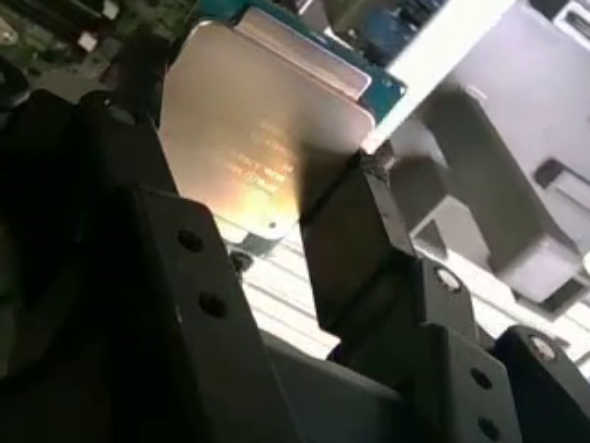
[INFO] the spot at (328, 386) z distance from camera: 89 mm.
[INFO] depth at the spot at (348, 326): 132 mm.
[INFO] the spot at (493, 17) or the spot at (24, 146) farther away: The spot at (493, 17).
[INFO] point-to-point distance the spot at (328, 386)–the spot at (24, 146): 55 mm.
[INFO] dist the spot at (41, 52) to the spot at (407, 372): 313 mm.
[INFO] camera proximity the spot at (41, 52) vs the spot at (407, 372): The spot at (407, 372).
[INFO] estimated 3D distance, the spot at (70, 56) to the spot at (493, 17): 228 mm.
